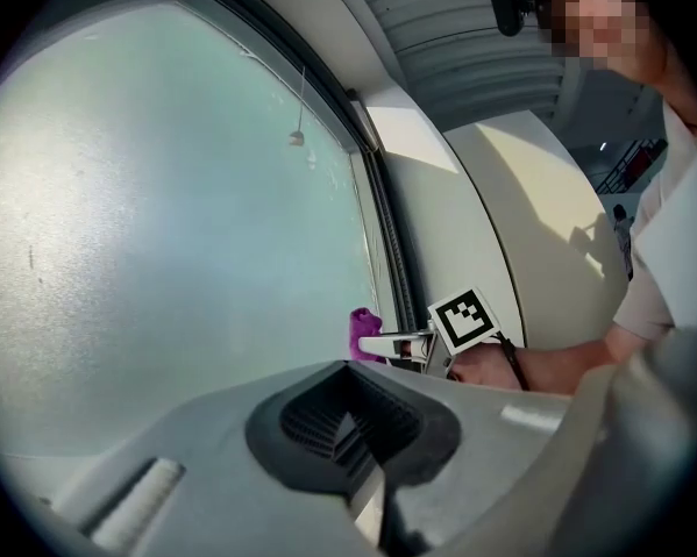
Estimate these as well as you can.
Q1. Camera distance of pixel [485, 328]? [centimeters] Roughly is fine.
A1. 17

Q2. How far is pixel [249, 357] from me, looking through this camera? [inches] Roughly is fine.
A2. 6

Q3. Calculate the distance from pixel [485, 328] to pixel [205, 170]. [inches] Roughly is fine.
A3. 14

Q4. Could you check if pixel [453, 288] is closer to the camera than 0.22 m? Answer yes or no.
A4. No.

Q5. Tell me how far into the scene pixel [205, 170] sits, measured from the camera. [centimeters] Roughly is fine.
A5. 14

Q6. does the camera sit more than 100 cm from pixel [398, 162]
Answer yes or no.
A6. No.

